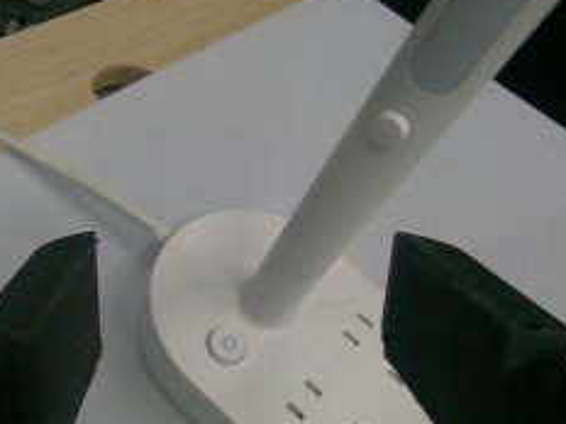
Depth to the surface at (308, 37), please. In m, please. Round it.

0.42 m.

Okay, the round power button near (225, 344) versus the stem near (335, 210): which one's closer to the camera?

The stem.

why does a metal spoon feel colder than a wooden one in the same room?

metal conducts heat away from your hand faster than wood does.

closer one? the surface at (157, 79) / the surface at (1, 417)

The surface at (1, 417).

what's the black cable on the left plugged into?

the cable is white, and it runs into the white base

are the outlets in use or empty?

the outlets in view are empty, with nothing plugged in.

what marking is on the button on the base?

it has a power symbol, a broken circle with a short line at the top.

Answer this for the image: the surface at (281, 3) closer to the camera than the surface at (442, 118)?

No.

